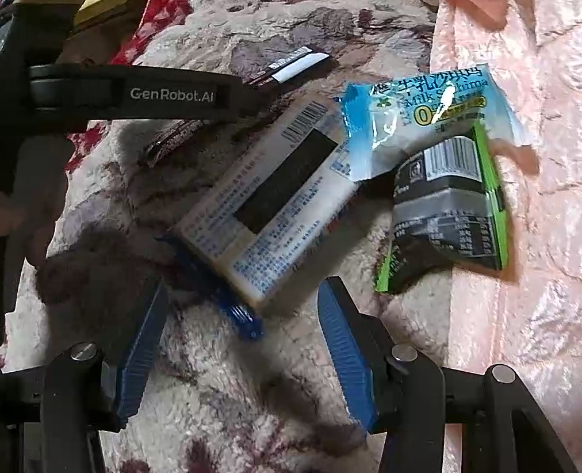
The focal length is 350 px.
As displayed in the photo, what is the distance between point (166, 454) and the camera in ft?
0.440

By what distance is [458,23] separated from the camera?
165 mm

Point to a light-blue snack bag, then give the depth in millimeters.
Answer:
[418, 107], 134 millimeters

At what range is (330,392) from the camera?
0.128 metres

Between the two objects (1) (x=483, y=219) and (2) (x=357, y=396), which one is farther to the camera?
(1) (x=483, y=219)

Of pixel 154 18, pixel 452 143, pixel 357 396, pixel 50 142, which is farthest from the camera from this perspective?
pixel 154 18

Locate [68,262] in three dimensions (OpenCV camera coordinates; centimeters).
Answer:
(-13.7, 1.9, 18.9)

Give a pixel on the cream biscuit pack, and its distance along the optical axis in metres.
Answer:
[275,199], 0.155 metres

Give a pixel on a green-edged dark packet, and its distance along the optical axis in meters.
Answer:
(447,216), 0.121 meters

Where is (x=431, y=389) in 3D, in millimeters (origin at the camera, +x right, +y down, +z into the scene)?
(33, 35, 71)

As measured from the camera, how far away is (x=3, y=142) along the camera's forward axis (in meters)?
0.084

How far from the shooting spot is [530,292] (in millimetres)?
91

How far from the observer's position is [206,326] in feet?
0.475

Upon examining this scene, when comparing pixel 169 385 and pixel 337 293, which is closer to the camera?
pixel 337 293

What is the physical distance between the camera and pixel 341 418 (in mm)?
127

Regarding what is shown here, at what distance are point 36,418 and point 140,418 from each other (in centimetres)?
9.5

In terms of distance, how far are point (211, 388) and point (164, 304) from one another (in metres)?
0.057

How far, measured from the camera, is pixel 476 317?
121 millimetres

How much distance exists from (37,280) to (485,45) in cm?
30.9

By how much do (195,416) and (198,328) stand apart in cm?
4.2
